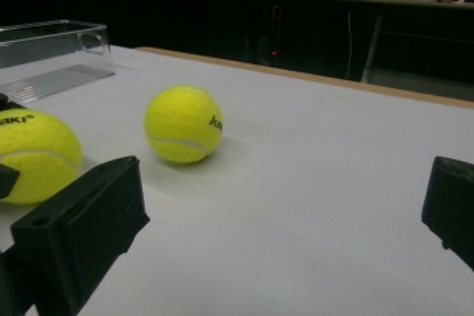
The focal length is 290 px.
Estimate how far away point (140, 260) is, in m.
0.17
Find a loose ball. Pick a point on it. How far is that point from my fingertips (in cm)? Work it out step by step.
Where the fingertips would meet: at (281, 174), depth: about 11.2 cm
Loose ball: at (181, 121), depth: about 21.6 cm
Ahead = object depth - fingertip depth = 21.6 - 11.2 = 10.4 cm
Right of the fingertips: about -6.8 cm
Down from the fingertips: about -3.4 cm
Total distance = sqrt(ahead^2 + right^2 + down^2) = sqrt(10.4^2 + (-6.8)^2 + (-3.4)^2) = 12.9 cm
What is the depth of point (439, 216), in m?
0.09
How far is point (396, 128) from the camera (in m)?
0.32
